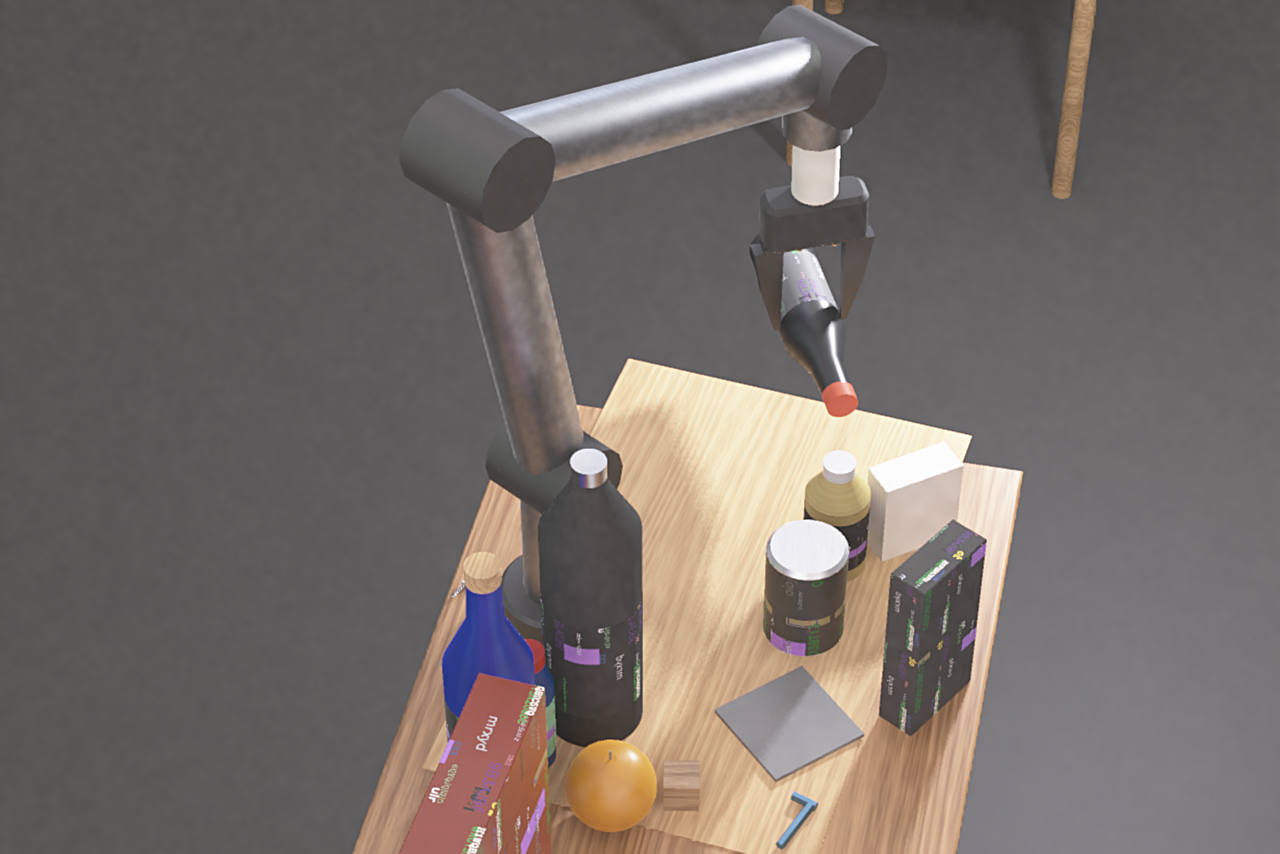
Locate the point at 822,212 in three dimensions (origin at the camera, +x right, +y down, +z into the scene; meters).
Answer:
(0.167, -0.197, 2.628)

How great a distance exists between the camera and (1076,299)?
12.764ft

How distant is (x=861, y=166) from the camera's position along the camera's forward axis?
161.45 inches

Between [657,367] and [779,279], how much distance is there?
24.0 centimetres

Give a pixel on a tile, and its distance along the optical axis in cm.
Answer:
(789, 723), 254.4 cm

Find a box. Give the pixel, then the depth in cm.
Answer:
(931, 626), 245.7 cm

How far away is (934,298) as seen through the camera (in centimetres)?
389.3

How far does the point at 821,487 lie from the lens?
2.614 metres

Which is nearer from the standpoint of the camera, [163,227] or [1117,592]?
[1117,592]

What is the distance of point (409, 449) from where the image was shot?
3.682 m

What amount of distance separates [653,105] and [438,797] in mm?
590

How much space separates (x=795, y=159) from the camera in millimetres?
2596

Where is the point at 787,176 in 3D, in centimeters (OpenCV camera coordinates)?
(21.0, -35.7, 408.5)

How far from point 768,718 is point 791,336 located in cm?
38.7

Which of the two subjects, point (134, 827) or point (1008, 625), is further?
point (1008, 625)

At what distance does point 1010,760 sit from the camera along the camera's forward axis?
3.307 meters

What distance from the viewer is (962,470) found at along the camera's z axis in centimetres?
265.9

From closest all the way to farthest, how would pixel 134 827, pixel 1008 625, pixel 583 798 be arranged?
pixel 583 798 → pixel 134 827 → pixel 1008 625

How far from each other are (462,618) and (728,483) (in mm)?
305
